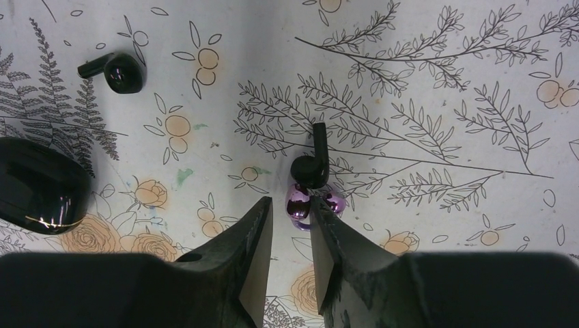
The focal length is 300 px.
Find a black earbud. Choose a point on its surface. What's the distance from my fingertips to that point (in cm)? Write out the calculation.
Where the fingertips would meet: at (290, 203), depth ≈ 14.9 cm
Black earbud: at (119, 67), depth ≈ 12.7 cm
Ahead = object depth − fingertip depth = 12.7 − 14.9 = -2.2 cm
Right of the fingertips ≈ -7.4 cm
Down from the fingertips ≈ -6.1 cm
Total distance = √(ahead² + right² + down²) = √((-2.2)² + (-7.4)² + (-6.1)²) = 9.8 cm
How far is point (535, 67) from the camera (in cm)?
12.4
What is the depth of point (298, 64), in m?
0.131
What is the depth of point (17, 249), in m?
0.186
